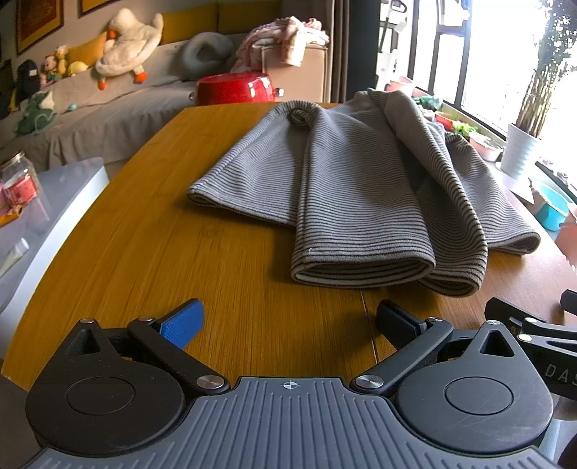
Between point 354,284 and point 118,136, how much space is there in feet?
4.02

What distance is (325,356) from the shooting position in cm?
13.4

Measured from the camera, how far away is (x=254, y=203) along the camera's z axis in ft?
0.73

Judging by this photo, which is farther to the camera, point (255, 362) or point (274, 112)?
point (274, 112)

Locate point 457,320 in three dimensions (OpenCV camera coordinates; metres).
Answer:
(0.110, 0.053, 0.146)

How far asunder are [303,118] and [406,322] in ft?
1.05

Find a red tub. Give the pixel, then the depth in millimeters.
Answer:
[236, 88], 665 millimeters

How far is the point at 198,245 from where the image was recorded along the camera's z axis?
0.646 feet

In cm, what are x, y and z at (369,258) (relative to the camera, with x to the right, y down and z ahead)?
(4.6, 1.2, 15.1)

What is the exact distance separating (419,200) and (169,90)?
1319mm

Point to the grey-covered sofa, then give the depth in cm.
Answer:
[108,119], 93.5 cm

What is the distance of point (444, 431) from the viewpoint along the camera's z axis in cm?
3.9

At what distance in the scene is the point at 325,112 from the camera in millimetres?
334

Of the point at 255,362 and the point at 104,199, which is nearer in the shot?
the point at 255,362

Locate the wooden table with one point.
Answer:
(152, 231)

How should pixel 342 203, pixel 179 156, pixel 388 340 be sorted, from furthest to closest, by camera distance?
pixel 179 156 → pixel 342 203 → pixel 388 340

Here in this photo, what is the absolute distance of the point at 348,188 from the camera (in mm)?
229

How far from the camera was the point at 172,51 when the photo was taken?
121.8cm

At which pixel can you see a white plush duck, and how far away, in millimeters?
[130, 45], 1144 millimeters

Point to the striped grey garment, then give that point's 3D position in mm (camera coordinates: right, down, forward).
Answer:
(361, 188), at (63, -44, 228)

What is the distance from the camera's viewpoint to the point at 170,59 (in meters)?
1.24

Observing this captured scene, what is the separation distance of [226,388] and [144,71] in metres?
1.82
